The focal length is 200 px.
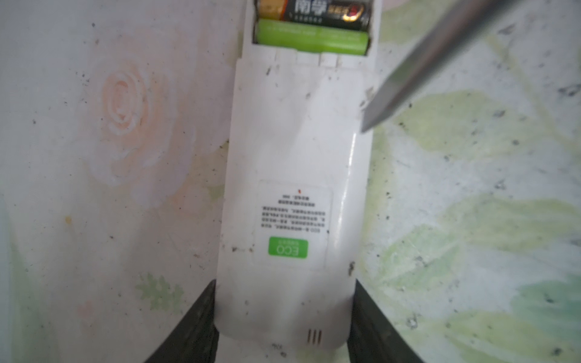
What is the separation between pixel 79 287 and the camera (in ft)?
0.457

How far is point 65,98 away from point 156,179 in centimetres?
8.7

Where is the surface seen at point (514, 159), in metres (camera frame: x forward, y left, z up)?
(0.078, -0.089, 0.005)

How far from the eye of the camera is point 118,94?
12.4 centimetres

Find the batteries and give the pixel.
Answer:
(310, 37)

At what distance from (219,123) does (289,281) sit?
0.079m

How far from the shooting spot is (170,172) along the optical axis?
0.117 m

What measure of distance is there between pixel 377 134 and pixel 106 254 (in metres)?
0.174

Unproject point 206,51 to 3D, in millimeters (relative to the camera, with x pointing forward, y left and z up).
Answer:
(108, 41, 61)

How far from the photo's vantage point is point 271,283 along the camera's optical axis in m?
0.079

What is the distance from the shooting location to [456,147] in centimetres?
8.3

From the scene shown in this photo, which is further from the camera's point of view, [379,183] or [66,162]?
[66,162]

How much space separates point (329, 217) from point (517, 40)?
3.72 inches

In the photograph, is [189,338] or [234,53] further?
[234,53]

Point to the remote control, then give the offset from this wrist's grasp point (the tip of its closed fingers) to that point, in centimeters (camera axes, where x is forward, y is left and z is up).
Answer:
(292, 158), offset (-1.9, -0.4, 5.7)

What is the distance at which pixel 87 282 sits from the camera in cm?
13.7

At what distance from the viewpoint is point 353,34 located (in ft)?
0.243

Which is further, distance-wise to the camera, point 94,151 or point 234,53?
point 94,151

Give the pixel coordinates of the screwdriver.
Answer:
[424, 62]

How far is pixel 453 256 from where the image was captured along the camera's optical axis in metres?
0.084
